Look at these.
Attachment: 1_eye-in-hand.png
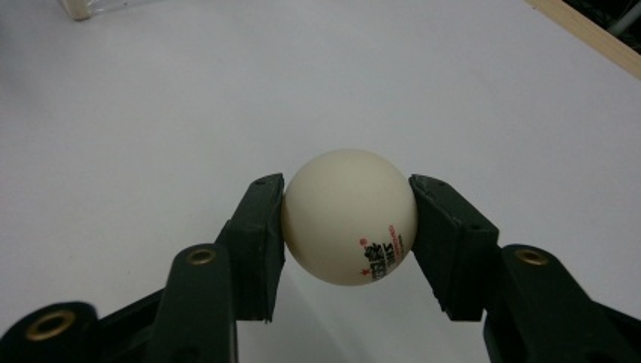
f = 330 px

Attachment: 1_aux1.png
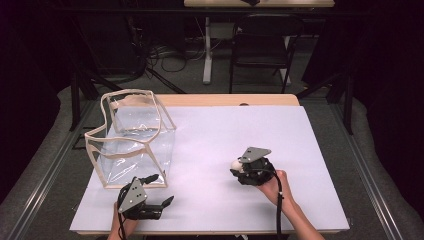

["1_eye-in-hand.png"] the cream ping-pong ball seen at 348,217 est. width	3.2 cm
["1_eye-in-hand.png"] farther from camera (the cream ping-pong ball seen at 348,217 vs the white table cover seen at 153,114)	The white table cover
